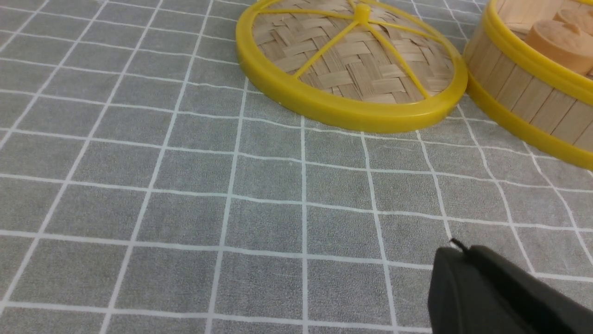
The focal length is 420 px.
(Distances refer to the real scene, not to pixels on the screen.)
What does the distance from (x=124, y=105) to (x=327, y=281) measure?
0.195 meters

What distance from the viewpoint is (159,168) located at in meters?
0.271

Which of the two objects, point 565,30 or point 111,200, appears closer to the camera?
point 111,200

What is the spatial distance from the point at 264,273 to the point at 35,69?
0.241 meters

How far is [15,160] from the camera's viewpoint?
0.840 feet

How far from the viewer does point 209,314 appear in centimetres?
21.0

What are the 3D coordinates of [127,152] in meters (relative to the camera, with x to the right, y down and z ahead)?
(-0.113, -0.013, 0.276)

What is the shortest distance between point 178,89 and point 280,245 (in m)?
0.161

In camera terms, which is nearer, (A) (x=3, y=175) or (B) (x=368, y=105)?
(A) (x=3, y=175)

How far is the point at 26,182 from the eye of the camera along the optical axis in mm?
247

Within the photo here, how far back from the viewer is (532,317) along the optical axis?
85 millimetres

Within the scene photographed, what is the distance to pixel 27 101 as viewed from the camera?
293 millimetres

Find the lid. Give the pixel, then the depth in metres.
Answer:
(352, 70), 0.346 metres

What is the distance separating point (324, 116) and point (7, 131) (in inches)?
8.54

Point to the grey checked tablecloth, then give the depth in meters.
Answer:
[185,208], 0.252 meters

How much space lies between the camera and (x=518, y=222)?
292 millimetres

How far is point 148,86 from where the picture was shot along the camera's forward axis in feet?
1.073

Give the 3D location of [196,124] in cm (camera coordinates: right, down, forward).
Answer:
(-7.5, -3.5, 30.6)

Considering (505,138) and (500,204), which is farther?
(505,138)

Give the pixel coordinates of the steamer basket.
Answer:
(527,92)
